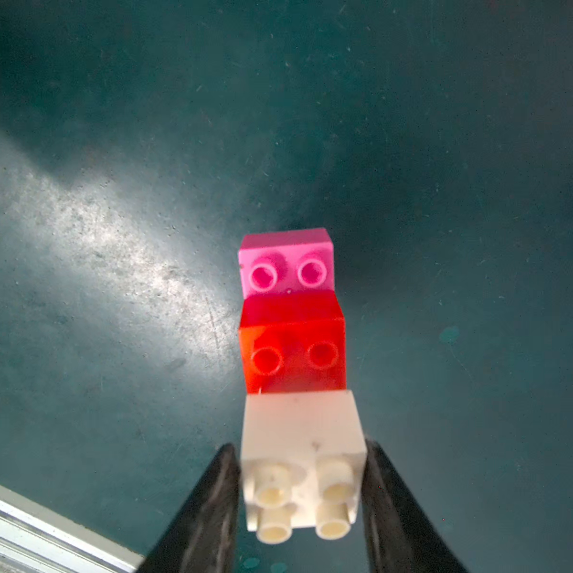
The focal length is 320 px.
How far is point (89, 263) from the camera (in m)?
0.207
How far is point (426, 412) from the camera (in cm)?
26.2
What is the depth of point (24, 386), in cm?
23.5
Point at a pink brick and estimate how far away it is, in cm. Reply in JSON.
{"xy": [286, 261], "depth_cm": 11.2}
